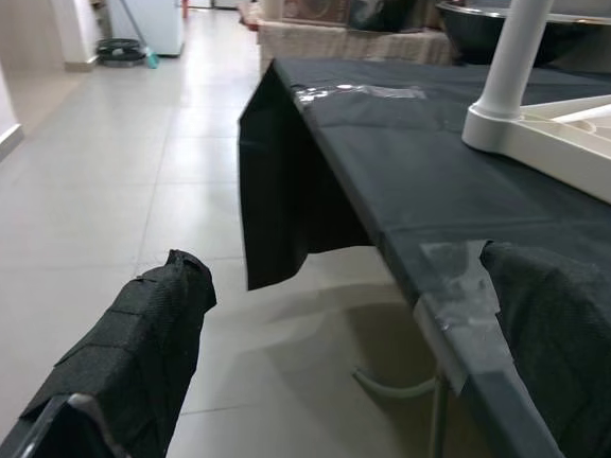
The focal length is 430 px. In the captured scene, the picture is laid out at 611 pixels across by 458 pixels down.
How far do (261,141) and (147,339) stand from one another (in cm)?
77.1

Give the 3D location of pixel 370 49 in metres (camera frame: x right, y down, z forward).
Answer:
(0.182, -0.498, 1.182)

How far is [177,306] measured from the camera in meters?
0.08

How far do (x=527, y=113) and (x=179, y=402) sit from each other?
1.591ft

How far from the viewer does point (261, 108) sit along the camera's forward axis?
798 millimetres

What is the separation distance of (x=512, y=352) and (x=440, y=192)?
0.29 m

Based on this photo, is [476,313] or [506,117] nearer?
[476,313]

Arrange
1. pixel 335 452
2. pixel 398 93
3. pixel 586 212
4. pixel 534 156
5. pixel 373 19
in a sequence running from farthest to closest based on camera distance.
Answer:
pixel 373 19
pixel 335 452
pixel 398 93
pixel 534 156
pixel 586 212

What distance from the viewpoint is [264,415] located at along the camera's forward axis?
3.021 ft

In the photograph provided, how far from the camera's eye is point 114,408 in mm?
63

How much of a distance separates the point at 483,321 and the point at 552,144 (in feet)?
0.78

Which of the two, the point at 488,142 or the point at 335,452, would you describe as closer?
the point at 488,142

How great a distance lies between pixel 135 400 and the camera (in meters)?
0.07

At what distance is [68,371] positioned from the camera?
2.51 inches

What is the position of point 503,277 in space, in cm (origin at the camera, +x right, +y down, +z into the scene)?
(4.4, 1.1, 9.4)

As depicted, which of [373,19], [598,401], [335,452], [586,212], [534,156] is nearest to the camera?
[598,401]

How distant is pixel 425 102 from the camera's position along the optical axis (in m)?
0.57

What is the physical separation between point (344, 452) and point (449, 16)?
96.7 cm

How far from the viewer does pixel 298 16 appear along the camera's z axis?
3.756ft

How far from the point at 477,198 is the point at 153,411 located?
33.6 centimetres

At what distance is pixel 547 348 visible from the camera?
77 mm

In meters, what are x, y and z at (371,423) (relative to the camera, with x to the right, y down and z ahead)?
(0.140, 0.409, 0.915)

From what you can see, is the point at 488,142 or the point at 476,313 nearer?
the point at 476,313
